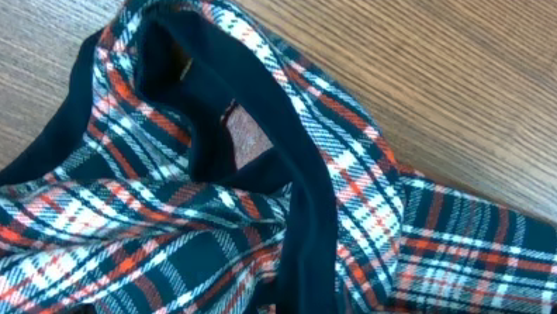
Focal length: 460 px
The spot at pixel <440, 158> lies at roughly 23 cm from the camera.
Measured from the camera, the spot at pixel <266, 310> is 22 cm away.
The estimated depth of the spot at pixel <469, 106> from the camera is 23 cm.
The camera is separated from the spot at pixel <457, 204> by 23 cm.
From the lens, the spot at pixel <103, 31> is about 20 cm away.
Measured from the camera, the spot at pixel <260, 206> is 21 cm away.
